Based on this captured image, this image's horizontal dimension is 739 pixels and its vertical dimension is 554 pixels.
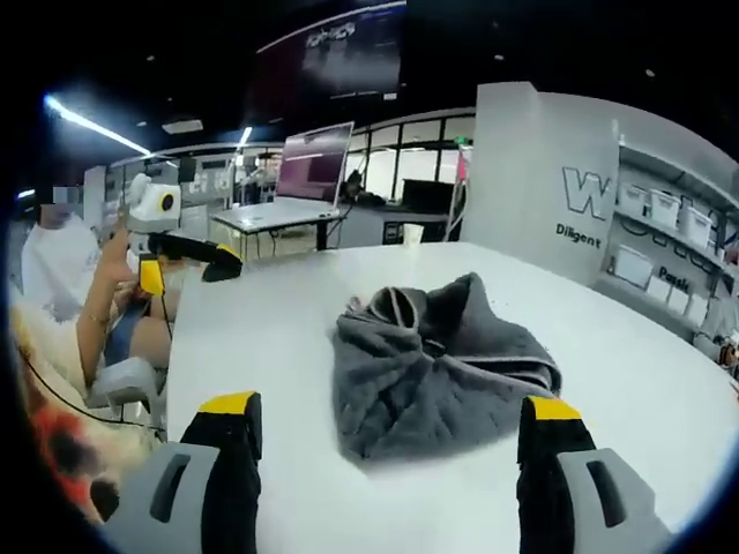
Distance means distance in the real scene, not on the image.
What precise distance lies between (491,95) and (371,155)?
123.97 inches

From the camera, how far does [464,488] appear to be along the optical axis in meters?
0.14

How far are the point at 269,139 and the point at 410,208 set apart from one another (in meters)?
4.29

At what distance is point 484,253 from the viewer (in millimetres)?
972

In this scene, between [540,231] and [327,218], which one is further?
[540,231]

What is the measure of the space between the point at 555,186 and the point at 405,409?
8.881ft

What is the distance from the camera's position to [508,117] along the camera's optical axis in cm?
194.6

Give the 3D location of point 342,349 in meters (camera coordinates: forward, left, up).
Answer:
(0.283, 0.048, -0.073)

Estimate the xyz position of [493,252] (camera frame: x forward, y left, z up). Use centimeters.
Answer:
(101.2, -49.9, 15.9)

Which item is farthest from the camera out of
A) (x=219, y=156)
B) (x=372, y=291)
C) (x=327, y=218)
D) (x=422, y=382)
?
(x=219, y=156)

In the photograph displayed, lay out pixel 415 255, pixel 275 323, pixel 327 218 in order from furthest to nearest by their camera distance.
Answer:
pixel 415 255 > pixel 327 218 > pixel 275 323

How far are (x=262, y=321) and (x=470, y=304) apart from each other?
0.30 metres

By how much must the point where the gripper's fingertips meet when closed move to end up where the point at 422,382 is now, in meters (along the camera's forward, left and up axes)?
(0.095, -0.027, -0.037)

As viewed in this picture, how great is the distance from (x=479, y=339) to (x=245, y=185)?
5.36 m

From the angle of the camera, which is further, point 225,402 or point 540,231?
point 540,231

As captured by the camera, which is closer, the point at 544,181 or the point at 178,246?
the point at 178,246

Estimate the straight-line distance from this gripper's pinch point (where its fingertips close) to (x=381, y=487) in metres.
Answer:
0.10

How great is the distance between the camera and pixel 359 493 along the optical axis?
13.7 cm

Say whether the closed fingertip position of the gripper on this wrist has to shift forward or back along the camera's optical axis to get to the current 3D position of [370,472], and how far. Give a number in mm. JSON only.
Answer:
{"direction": "forward", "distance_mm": 29}

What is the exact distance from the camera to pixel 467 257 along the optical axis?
2.776 ft

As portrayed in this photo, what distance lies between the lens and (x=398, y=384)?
0.22 metres

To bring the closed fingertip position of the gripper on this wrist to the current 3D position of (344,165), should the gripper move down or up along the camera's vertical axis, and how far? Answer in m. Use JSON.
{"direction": "up", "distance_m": 0.358}

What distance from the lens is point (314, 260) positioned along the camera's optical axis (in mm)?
649

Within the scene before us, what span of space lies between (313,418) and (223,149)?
247.51 inches

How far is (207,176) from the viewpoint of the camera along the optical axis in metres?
4.08

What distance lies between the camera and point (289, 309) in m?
0.39

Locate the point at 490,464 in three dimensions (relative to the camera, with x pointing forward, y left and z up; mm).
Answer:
(162, -97, -160)
